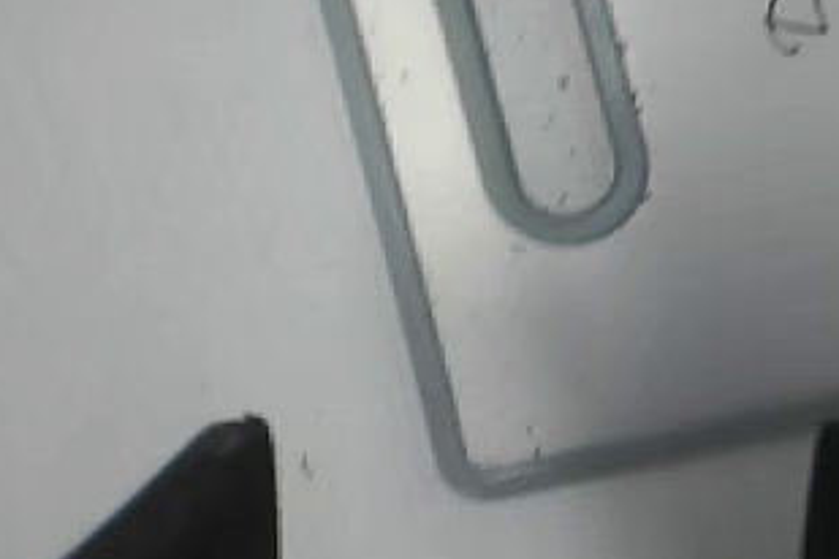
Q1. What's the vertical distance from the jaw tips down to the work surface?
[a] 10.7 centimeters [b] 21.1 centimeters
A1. b

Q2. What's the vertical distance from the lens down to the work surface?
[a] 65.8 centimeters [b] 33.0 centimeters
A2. b

